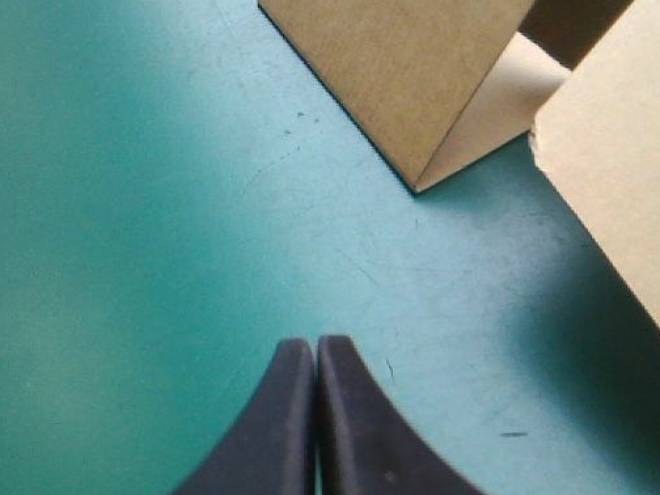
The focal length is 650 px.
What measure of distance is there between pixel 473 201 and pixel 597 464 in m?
0.119

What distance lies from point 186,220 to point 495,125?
0.160 meters

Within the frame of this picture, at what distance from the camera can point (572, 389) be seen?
0.832 feet

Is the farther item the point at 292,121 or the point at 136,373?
the point at 292,121

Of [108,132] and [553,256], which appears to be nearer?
[553,256]

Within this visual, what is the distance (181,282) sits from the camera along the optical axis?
0.304m

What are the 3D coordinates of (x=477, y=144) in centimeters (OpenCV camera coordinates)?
(7.2, -5.0, 31.6)

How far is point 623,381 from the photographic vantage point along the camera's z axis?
0.252 metres

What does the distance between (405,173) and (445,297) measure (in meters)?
0.067

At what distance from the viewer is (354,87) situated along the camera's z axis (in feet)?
1.096

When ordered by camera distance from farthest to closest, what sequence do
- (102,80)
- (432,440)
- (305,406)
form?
1. (102,80)
2. (432,440)
3. (305,406)

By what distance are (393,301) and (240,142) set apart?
125 millimetres

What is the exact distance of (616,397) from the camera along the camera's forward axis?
0.820ft

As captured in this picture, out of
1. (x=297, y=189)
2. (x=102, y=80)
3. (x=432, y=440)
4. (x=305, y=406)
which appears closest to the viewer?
(x=305, y=406)

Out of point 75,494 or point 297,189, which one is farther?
point 297,189

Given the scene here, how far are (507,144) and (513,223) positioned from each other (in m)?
0.045

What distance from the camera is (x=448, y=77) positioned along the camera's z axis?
0.927 ft

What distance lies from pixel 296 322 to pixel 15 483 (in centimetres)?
13.3

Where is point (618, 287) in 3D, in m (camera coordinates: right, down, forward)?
(0.117, 0.016, 0.271)

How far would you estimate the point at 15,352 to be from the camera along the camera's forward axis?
0.984 feet

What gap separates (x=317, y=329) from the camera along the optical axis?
0.282 m

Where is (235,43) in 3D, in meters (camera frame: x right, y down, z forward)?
(-0.057, -0.122, 0.381)

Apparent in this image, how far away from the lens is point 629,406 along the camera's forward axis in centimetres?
24.8
